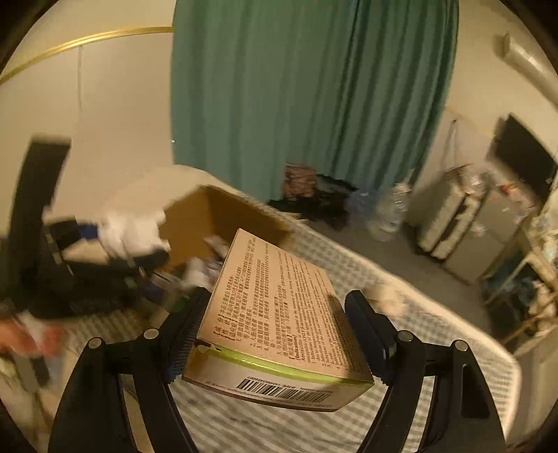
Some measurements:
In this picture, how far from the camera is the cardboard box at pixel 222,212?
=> 17.7 in
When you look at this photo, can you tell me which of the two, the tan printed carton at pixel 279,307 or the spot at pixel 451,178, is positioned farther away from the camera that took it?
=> the spot at pixel 451,178
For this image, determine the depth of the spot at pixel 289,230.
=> 13.9 in
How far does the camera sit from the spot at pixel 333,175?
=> 83.5 in
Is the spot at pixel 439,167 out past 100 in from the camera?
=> no
